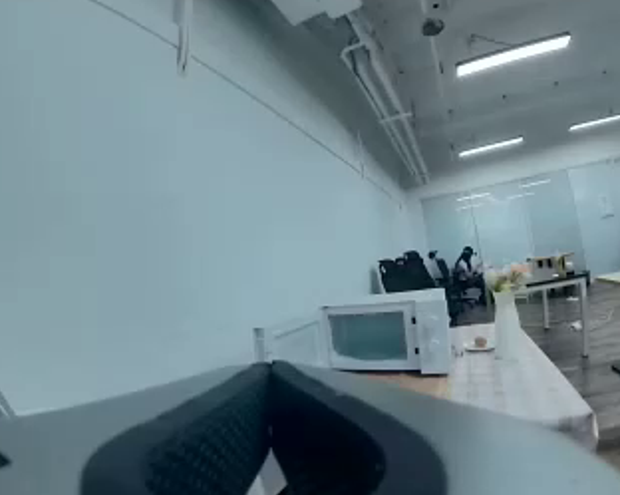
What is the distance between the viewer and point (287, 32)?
7.009 ft

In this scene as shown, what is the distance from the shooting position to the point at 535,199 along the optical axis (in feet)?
16.012

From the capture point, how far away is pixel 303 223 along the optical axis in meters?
1.896

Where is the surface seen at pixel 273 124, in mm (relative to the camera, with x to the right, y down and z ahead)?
(-215, -751, 1723)

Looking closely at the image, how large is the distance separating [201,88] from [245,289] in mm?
930

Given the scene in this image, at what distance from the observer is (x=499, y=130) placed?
16.693 feet

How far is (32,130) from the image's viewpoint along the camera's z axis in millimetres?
551

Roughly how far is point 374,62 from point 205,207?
1988 mm

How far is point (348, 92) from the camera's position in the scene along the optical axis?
344.0 centimetres

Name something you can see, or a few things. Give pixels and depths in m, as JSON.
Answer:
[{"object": "microwave", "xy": [390, 334], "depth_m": 1.043}]

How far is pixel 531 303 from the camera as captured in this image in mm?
4526

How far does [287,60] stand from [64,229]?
2.040 metres

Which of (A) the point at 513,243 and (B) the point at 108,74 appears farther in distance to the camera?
(A) the point at 513,243

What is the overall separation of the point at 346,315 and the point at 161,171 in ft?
2.760

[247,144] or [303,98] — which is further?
[303,98]

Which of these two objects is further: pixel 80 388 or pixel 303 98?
pixel 303 98

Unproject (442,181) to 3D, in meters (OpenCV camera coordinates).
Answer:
(2.669, -1.273, 5.771)

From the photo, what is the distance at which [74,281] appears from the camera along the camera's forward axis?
0.647m
